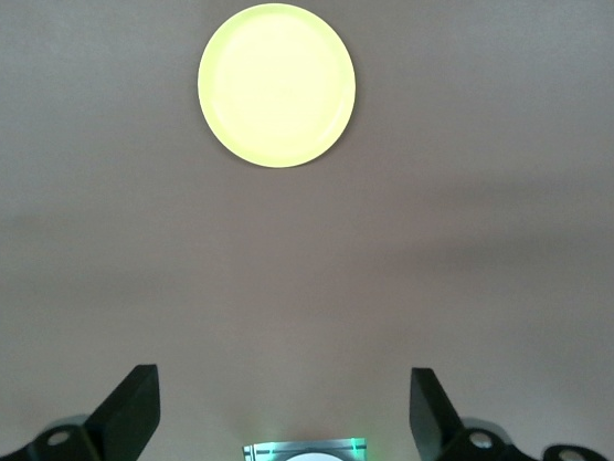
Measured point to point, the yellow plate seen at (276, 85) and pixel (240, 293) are 0.28m apart.
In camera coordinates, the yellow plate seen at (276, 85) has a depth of 0.51m.
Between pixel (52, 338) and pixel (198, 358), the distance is 0.21m.
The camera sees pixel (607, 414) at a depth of 0.66m.
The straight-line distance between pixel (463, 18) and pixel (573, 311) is 0.43m.
